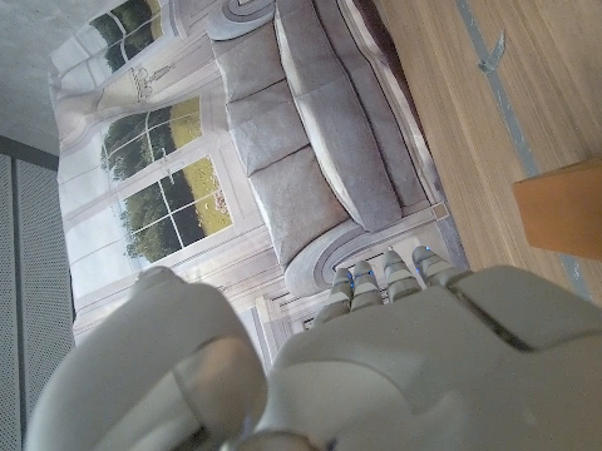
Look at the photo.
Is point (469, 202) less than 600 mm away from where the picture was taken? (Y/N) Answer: Y
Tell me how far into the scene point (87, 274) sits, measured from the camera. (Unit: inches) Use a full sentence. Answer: Along the camera's viewing axis, point (87, 274) is 26.3 in out.
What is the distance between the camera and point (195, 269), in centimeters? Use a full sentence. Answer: In this image, the depth of point (195, 269) is roughly 61.6 cm.
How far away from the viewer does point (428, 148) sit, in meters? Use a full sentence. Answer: The distance from the camera to point (428, 148) is 0.514 m.
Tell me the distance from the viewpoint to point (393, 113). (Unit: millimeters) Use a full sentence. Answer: Point (393, 113) sits 540 mm from the camera.
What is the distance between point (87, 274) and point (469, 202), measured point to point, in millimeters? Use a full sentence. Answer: Measured point to point, point (87, 274) and point (469, 202) are 786 mm apart.
